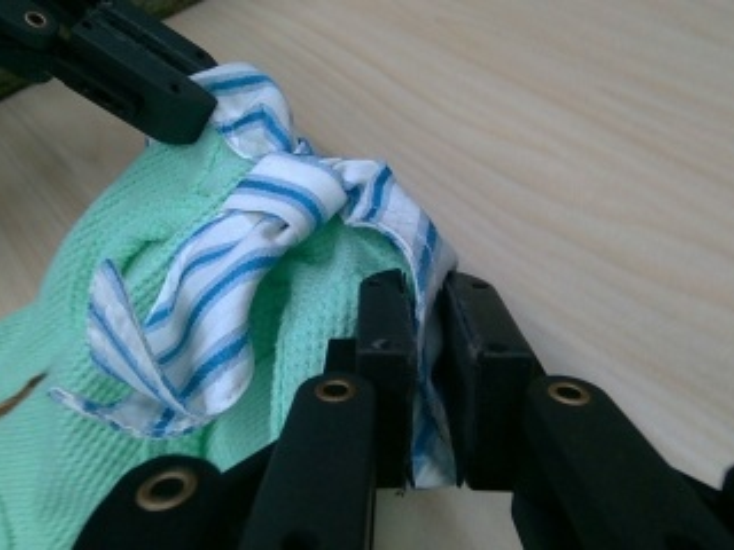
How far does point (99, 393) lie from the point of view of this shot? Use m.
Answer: 0.11 metres.
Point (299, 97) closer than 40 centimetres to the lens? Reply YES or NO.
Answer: YES.
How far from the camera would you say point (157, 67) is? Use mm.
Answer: 146 millimetres.
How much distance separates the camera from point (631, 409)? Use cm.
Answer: 14 centimetres.
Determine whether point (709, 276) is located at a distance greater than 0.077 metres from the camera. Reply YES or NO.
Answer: YES.
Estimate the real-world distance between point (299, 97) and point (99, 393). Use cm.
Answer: 17 centimetres.
